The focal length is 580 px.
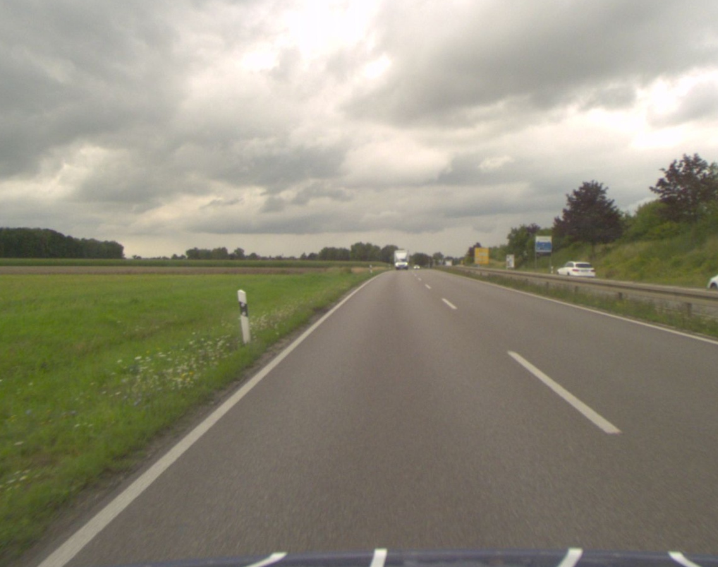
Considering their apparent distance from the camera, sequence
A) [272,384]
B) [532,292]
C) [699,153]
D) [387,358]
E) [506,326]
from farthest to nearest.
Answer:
[699,153], [532,292], [506,326], [387,358], [272,384]

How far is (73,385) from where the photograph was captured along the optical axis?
28.7ft

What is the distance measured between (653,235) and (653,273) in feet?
67.9

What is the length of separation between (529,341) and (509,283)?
2083cm

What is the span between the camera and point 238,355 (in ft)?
31.2

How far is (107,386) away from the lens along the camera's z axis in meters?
8.54

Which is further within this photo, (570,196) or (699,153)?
(570,196)

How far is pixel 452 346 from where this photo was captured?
1048 cm

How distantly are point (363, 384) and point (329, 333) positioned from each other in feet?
17.0

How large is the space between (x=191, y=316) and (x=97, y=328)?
367cm

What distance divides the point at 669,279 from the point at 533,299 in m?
24.6

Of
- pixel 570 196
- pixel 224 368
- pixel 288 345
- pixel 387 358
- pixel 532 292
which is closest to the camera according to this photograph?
pixel 224 368

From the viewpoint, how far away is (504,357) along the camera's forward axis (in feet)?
30.4

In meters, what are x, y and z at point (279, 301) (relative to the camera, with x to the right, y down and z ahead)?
(-3.20, 0.72, 23.87)

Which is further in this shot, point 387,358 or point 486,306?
point 486,306

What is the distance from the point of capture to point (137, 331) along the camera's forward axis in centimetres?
1311

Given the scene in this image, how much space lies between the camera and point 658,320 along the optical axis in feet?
45.0

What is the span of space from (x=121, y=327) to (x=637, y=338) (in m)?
10.7

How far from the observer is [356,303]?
2071 cm

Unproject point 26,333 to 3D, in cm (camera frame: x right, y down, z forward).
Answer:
(-607, 90, 1087)

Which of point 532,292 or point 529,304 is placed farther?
point 532,292

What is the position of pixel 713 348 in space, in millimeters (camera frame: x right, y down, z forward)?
(6026, 1100, 9543)

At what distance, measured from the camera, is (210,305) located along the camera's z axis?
18.5 meters
